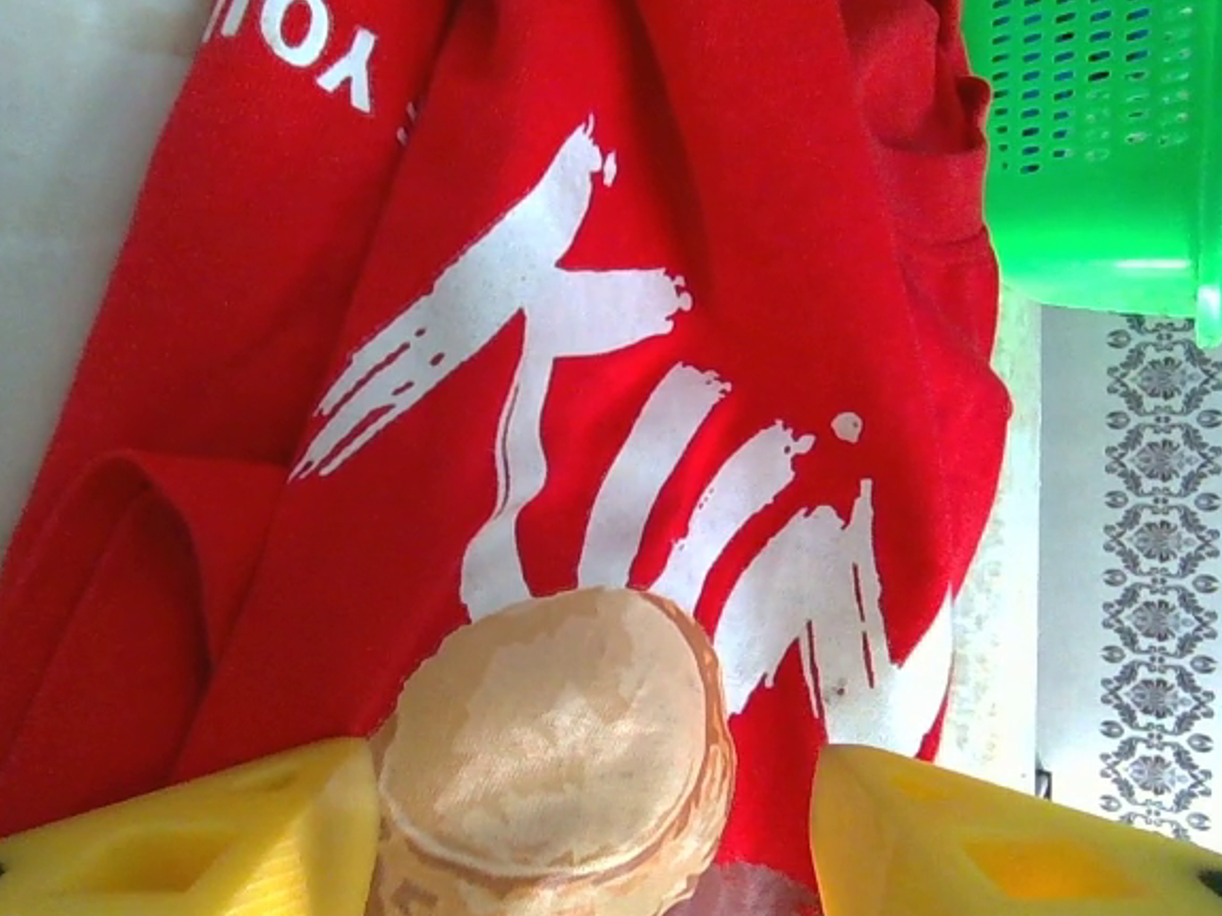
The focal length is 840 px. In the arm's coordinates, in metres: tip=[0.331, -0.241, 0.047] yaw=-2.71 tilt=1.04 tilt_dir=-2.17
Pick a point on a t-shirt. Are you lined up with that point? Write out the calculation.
T-shirt: pixel (557, 281)
Where the gripper would land if it went straight down: (523, 767)
Error right in the image ≈ 0.011 m
Error up in the image ≈ 0.061 m
Image right, in the arm's axes = (cos(yaw), sin(yaw)) = (cos(-2.71), sin(-2.71)) = (-0.908, -0.418)
Image up, in the arm's axes = (-sin(yaw), cos(yaw)) = (0.418, -0.908)
Move = error right × image right + error up × image up = 0.011 × (-0.908, -0.418) + 0.061 × (0.418, -0.908) = (0.016, -0.060) m
New position = tip + move = (0.331, -0.241) + (0.016, -0.060) = (0.347, -0.301) m
Distance to move = √(0.016² + (-0.060)²) = 0.062 m
Lined up (within 0.02 m)? 0.062 ≥ 0.02, so no
